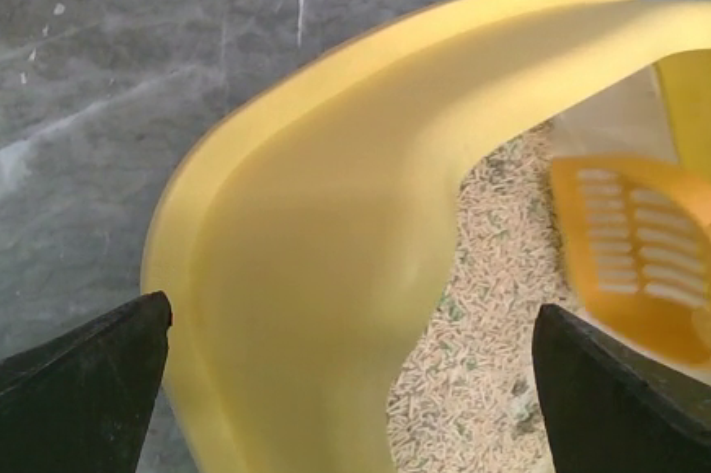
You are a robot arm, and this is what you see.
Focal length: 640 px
(1) Align with the litter box at (x=302, y=248): left or right?
Solution: left
(2) Align with the scoop at (x=661, y=265): left or right?
Solution: right
(3) how far forward must the claw go to be level with the litter box at (x=302, y=248)
Answer in cm.
Solution: 1.9
(4) find the forward offset of the scoop at (x=661, y=265) from the fingertips along the gripper's axis
Answer in cm.
Solution: 10.0
